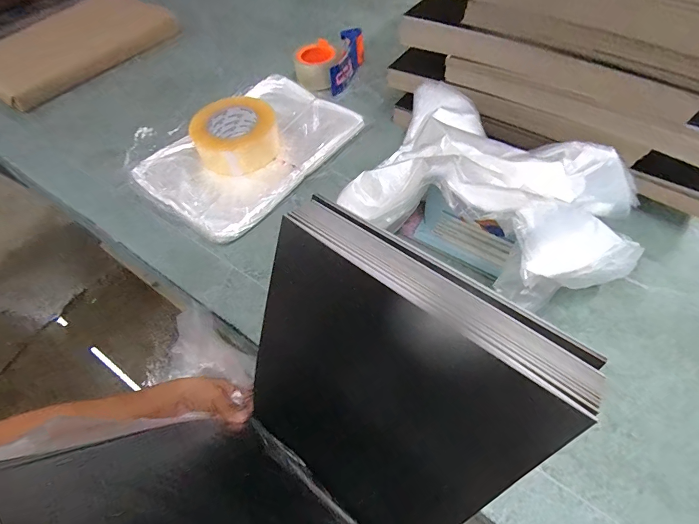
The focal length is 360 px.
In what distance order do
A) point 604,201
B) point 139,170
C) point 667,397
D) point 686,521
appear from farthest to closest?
point 139,170 → point 604,201 → point 667,397 → point 686,521

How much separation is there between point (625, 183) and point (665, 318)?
169 mm

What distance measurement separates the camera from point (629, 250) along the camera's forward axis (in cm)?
35.4

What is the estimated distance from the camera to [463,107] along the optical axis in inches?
19.04

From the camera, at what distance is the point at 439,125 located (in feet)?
1.505

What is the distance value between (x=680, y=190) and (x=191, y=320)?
631mm

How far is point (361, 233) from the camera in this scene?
29.2 centimetres

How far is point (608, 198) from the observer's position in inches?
16.85

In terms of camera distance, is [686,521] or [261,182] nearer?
[686,521]

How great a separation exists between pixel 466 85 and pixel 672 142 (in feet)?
0.887

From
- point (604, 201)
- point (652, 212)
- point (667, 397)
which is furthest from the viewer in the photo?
point (652, 212)

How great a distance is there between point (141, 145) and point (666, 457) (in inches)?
33.20

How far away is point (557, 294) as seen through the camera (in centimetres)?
43.7

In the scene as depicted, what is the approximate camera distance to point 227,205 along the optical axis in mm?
538

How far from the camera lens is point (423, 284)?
0.869 feet

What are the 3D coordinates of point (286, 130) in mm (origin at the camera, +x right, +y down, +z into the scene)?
(-108, -227, 615)

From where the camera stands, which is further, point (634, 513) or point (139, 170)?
point (139, 170)

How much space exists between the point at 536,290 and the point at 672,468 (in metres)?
0.203

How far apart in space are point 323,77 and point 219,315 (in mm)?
525

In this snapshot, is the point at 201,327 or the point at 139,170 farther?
the point at 139,170

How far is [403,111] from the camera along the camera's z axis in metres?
0.638

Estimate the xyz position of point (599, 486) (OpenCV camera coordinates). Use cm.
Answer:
(23.8, 21.4, 33.8)

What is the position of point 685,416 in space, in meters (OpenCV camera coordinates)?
(0.348, 0.160, 0.368)
